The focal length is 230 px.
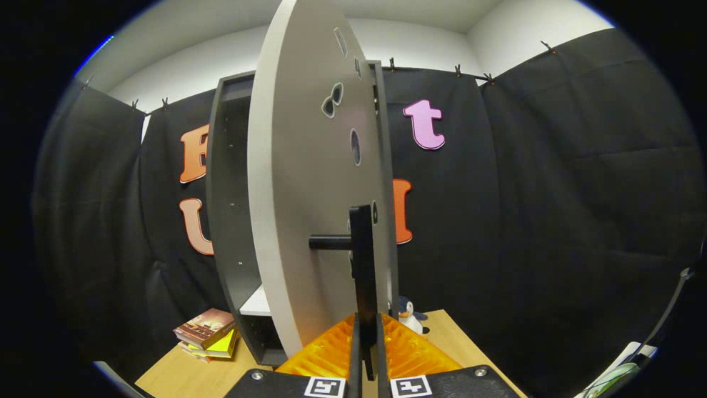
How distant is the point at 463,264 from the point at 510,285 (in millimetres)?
285

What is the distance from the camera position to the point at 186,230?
33.95 inches

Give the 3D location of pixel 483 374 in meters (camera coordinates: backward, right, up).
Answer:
(-0.050, 0.045, -0.070)

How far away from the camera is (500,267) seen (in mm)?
899

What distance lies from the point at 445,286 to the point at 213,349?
0.955 m

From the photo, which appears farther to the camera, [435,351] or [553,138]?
[553,138]

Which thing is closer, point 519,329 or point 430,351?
point 430,351

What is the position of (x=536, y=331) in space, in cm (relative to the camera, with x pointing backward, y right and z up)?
(-60.9, 78.8, -63.8)

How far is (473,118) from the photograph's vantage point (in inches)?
37.36

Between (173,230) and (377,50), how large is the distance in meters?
1.674

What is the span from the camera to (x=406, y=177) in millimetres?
934

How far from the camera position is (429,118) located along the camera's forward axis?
3.120ft

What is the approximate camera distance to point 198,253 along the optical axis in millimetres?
858

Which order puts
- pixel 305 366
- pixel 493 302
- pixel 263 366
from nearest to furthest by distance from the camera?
pixel 305 366 → pixel 263 366 → pixel 493 302

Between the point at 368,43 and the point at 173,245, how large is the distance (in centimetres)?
178.6

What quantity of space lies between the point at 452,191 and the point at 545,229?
0.449 metres

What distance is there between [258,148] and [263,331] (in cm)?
62.7

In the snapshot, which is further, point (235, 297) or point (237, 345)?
point (237, 345)

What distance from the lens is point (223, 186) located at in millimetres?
465

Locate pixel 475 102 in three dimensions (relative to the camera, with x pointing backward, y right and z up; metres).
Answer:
(-0.955, 0.589, 0.567)

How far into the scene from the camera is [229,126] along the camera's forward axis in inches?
19.23

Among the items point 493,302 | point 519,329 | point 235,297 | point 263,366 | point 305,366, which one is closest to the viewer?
point 305,366

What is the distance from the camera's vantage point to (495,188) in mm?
920
